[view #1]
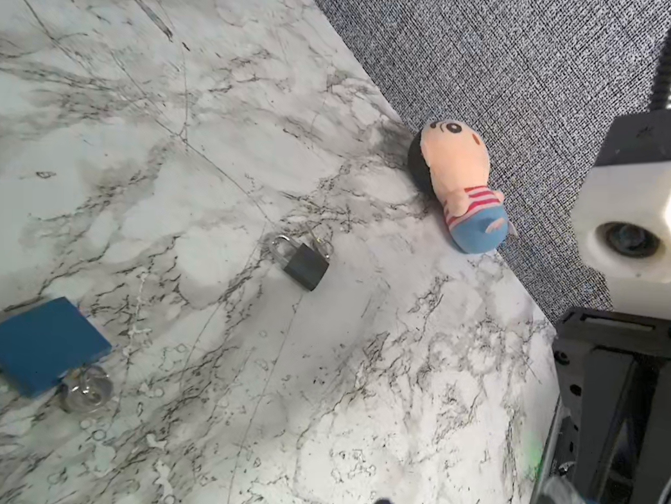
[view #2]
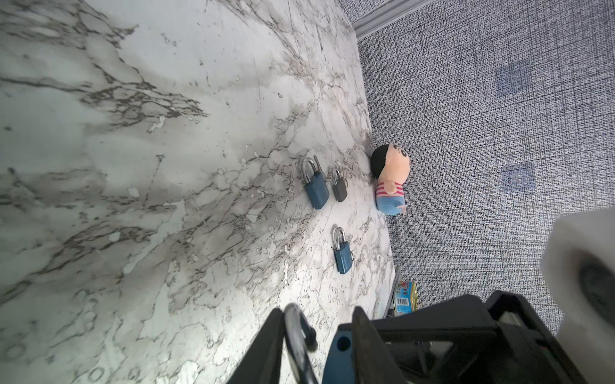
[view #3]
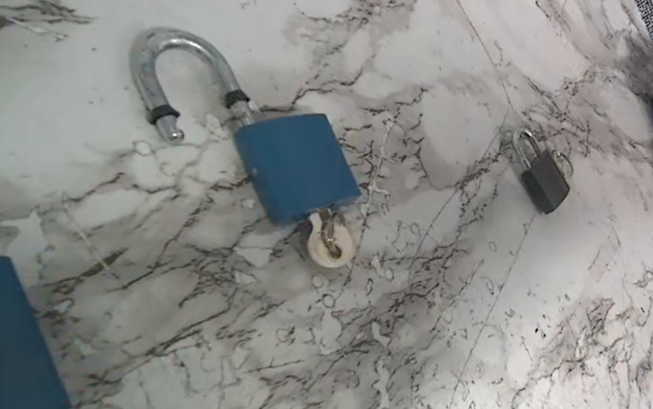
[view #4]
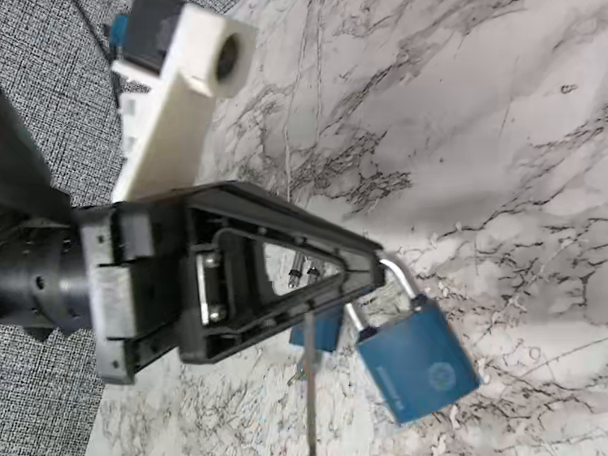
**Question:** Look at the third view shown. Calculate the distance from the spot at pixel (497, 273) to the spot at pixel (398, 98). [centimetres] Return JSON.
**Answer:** {"estimate_cm": 9.8}

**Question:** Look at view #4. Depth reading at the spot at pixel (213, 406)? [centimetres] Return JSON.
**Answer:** {"estimate_cm": 49.5}

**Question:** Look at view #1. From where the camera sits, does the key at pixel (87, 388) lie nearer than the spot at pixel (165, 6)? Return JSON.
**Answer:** {"estimate": true}

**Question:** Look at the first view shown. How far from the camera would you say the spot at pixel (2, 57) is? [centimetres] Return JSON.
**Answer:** {"estimate_cm": 35.8}

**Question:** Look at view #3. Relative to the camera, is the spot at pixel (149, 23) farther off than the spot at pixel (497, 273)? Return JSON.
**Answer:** {"estimate": false}

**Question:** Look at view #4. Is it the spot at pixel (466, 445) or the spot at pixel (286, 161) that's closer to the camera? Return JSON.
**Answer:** {"estimate": "spot at pixel (466, 445)"}

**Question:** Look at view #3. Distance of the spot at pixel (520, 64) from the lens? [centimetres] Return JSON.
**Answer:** {"estimate_cm": 38.0}

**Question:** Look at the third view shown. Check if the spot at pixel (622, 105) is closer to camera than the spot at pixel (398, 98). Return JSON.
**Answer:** {"estimate": false}

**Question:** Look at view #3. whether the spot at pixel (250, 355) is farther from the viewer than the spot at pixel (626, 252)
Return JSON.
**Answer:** {"estimate": false}

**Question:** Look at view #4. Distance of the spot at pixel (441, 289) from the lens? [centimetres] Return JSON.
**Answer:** {"estimate_cm": 30.9}

